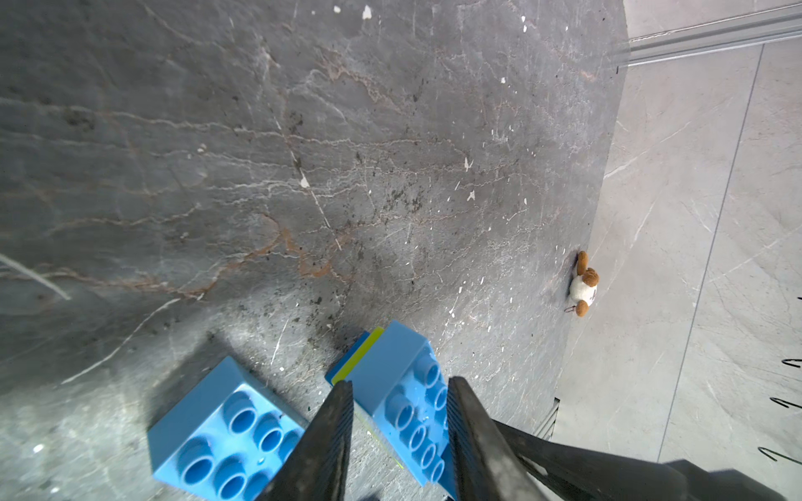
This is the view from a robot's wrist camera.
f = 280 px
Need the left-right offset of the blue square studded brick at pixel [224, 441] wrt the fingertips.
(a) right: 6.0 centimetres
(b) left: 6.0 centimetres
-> b
